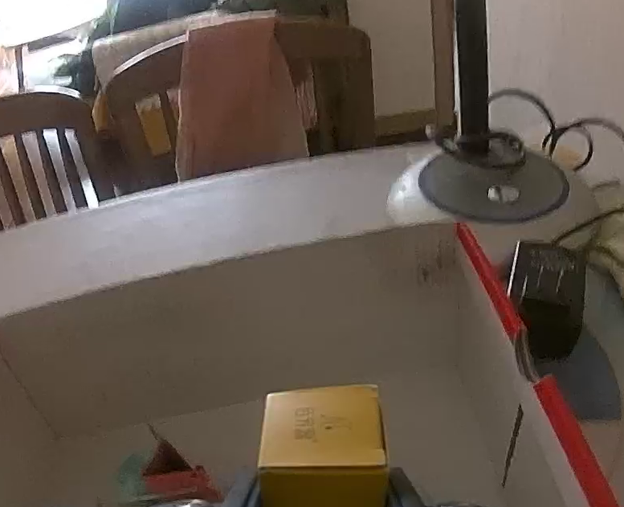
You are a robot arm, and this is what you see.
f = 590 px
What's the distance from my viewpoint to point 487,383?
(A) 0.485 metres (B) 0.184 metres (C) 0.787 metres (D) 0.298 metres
D
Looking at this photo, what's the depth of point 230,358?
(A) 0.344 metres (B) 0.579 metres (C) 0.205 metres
A
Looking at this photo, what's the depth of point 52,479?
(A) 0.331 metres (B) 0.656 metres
A
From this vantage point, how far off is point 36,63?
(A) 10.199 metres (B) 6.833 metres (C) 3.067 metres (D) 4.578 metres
C
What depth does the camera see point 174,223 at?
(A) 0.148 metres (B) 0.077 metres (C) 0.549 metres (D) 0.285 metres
C
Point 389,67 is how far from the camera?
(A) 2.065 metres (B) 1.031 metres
A
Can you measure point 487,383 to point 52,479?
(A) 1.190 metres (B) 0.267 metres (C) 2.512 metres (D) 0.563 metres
B
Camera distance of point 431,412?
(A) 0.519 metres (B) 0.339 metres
B
